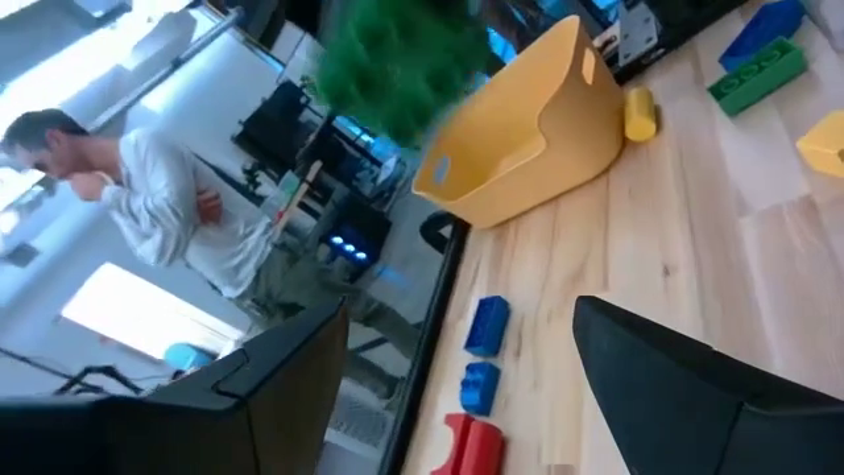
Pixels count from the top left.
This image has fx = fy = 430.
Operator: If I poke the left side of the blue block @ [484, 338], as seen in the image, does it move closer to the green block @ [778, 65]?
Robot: yes
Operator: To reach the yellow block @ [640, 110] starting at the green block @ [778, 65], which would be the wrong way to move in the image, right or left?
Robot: right
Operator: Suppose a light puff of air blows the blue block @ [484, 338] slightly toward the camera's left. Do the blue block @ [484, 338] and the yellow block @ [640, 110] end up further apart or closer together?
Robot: further apart
